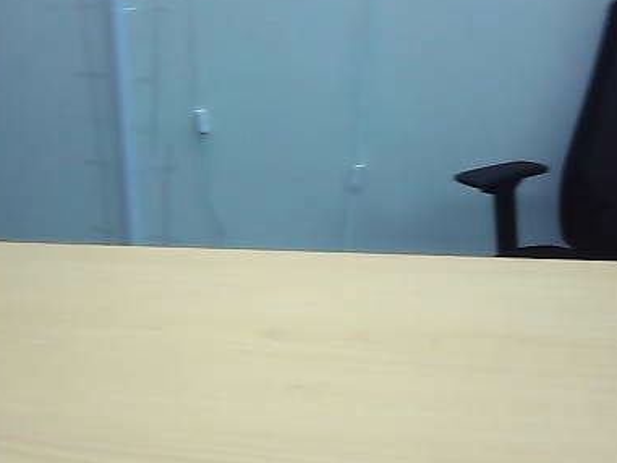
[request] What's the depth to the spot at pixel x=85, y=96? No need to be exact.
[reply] 188 cm
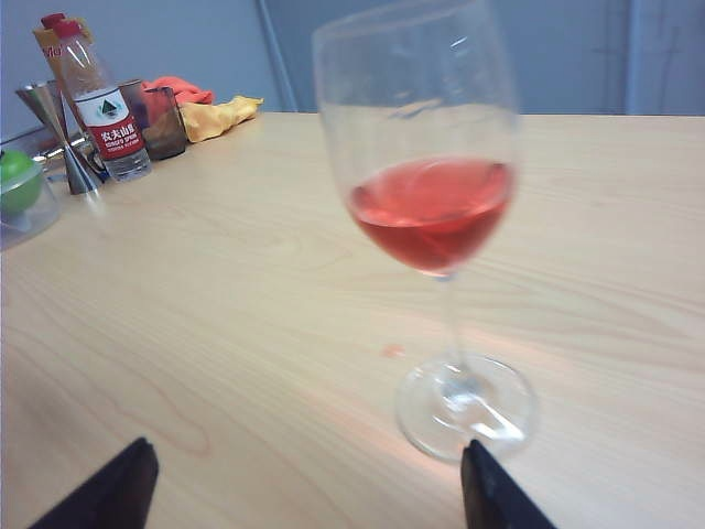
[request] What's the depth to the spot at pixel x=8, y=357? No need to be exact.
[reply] 42 cm
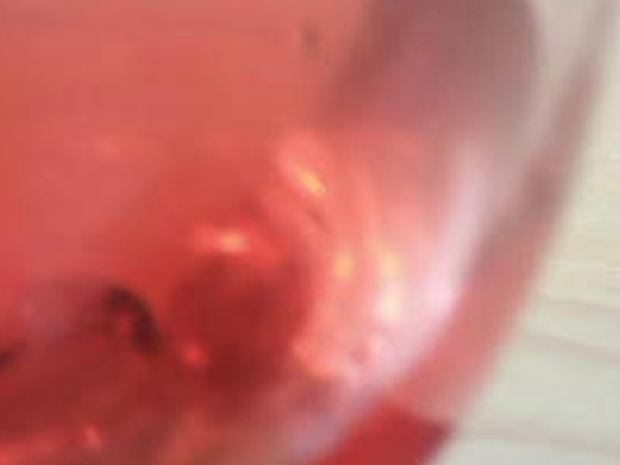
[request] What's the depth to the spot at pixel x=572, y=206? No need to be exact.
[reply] 25 cm
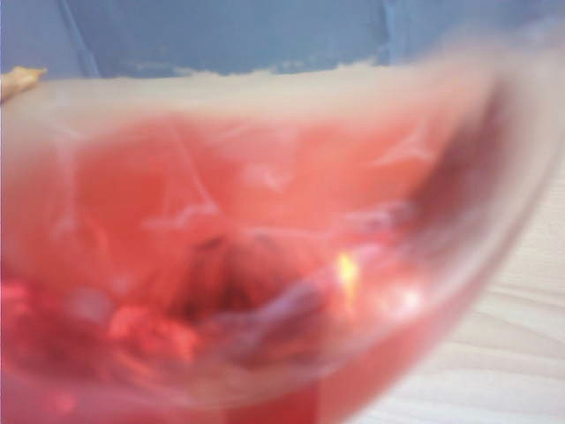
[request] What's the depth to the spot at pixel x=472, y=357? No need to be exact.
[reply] 17 cm
